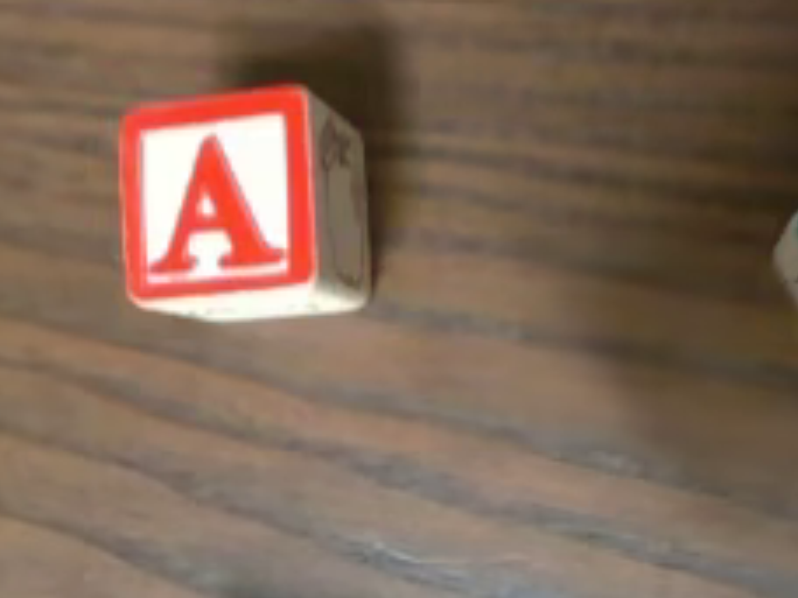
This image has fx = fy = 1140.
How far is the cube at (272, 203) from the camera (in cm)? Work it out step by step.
Actual span ~ 3.7 cm
Opposite edges: (125, 210), (366, 199)
Span in pixels = sqrt((366 - 125)**2 + (210 - 199)**2) = 241 px
Distance = focal length * actual span / span in pixels = 1140 * 3.7 / 241 = 17.5 cm
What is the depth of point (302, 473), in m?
0.190
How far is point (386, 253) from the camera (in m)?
0.185
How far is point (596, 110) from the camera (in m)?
0.175
